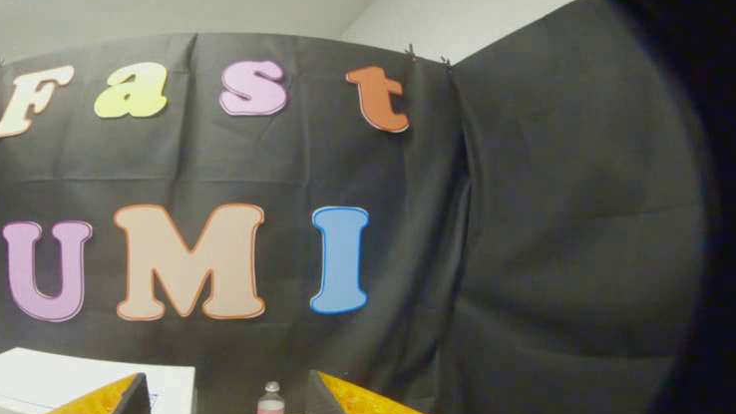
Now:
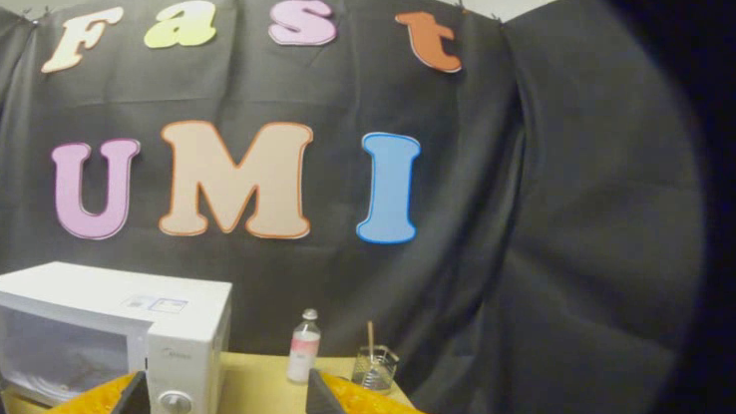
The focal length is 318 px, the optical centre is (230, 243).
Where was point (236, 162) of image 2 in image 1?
[190, 247]
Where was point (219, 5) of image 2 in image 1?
[171, 69]
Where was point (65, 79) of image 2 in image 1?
[14, 147]
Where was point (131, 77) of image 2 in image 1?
[81, 150]
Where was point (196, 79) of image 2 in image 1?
[147, 155]
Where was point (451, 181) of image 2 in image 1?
[400, 244]
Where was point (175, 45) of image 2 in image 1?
[125, 115]
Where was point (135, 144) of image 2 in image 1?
[87, 227]
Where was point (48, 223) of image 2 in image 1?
[3, 303]
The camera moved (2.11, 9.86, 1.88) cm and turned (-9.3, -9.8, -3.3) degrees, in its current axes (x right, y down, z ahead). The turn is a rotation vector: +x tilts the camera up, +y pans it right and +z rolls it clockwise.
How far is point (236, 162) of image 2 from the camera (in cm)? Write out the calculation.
In image 1: (190, 247)
Lens distortion: too large to triangulate
Depth by eye ~ 74.2 cm
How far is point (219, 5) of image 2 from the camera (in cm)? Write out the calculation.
In image 1: (171, 69)
Lens distortion: too large to triangulate
Depth by eye ~ 70.0 cm
